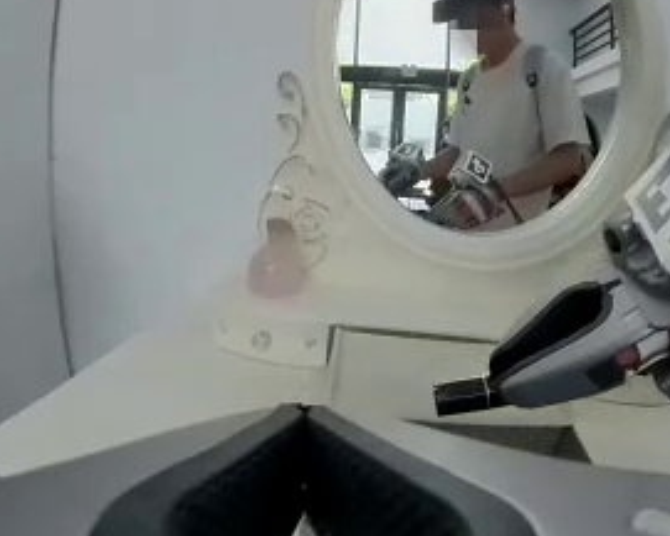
(1) Give me the direct distance from the point at 186,132 to the point at 468,146. Give it in centimeters.
Solution: 45.7 cm
(2) What's the range from the camera to the point at 186,132, in centimeters?
Solution: Maybe 57.2 cm.
(3) The point at 243,250 is how far from the camera, in centimeters?
Solution: Close to 61.2 cm.
(4) Depth reading at the point at 258,206, in centimeters?
Solution: 58.4 cm or so.
